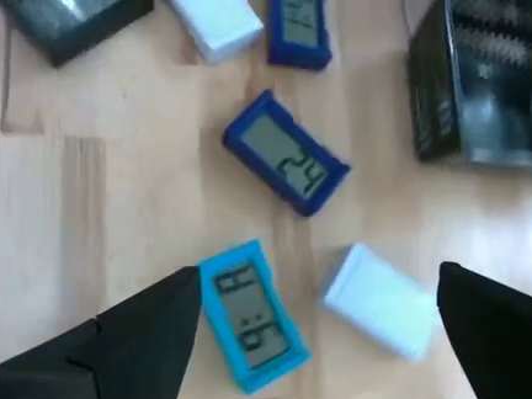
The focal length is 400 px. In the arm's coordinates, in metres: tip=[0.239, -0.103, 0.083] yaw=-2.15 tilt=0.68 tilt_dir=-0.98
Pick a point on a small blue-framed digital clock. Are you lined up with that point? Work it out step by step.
Small blue-framed digital clock: pixel (256, 331)
Going straight down, the gripper lands at: (258, 303)
Gap right in the image ≈ 0.000 m
Gap up in the image ≈ -0.012 m
Image right, in the arm's axes = (cos(yaw), sin(yaw)) = (cos(-2.15), sin(-2.15)) = (-0.547, -0.837)
Image up, in the arm's axes = (-sin(yaw), cos(yaw)) = (0.837, -0.547)
Move = gap right · image right + gap up · image up = 0.000 · (-0.547, -0.837) + (-0.012) · (0.837, -0.547) = (-0.010, 0.007) m
New position = tip + move = (0.239, -0.103) + (-0.010, 0.007) = (0.229, -0.096) m
Distance to move = √((-0.010)² + 0.007²) = 0.012 m
Lined up (within 0.02 m)? 0.012 < 0.02, so yes
